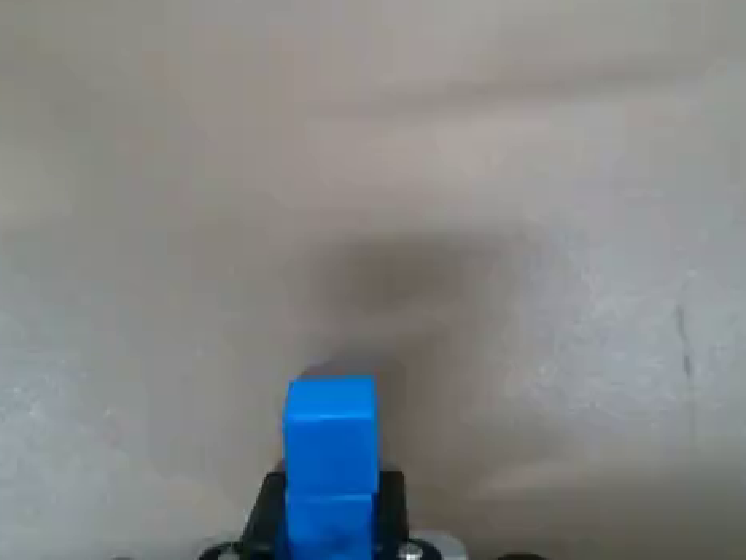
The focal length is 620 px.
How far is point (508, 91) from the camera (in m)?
0.134
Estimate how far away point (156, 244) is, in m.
0.143
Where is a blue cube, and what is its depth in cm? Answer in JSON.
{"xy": [330, 416], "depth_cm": 12.9}
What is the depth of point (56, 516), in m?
0.159
